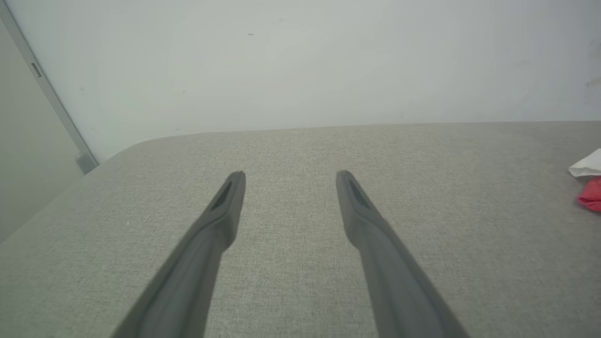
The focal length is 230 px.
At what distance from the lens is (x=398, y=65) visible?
55.0 cm

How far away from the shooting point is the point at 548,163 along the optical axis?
0.28 m

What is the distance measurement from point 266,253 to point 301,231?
39mm

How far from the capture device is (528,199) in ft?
0.76

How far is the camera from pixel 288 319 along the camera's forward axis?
163 millimetres

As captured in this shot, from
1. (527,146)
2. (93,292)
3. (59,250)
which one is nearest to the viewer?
(93,292)

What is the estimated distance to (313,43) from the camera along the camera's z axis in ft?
1.76

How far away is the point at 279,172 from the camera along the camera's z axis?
31.0 centimetres

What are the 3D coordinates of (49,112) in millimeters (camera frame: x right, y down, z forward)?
(-713, -141, 619)

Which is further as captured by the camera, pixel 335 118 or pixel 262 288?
pixel 335 118

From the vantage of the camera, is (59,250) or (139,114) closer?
(59,250)

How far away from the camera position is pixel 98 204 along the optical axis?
0.29 meters

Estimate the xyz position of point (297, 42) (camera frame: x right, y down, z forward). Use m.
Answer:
(-0.001, -0.280, 0.537)

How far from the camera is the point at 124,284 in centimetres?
19.5

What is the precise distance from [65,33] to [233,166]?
63.9cm

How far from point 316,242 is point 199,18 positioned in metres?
0.57

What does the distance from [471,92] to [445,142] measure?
34.9 centimetres

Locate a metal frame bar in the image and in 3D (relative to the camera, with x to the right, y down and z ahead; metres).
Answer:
[46,94], at (-0.712, -0.192, 0.608)

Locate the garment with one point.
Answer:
(590, 187)
